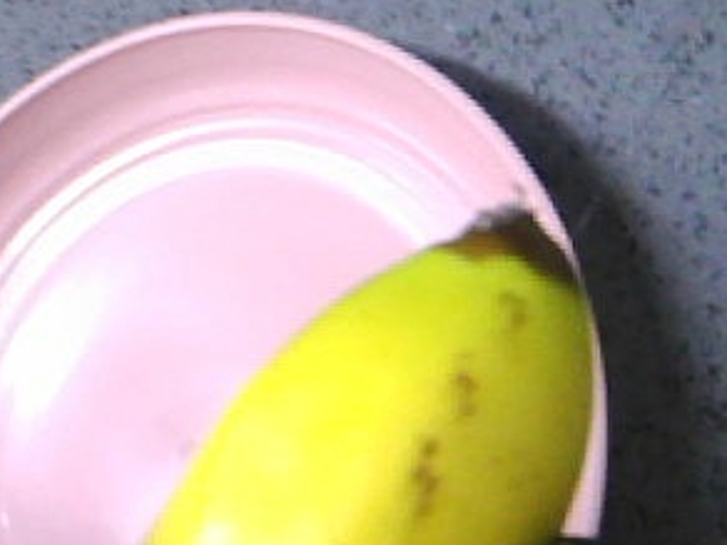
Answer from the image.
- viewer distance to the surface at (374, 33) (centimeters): 29
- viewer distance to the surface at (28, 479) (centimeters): 29
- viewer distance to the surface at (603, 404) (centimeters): 23
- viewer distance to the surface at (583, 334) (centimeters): 12
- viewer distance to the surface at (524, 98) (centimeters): 27
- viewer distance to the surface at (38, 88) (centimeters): 29
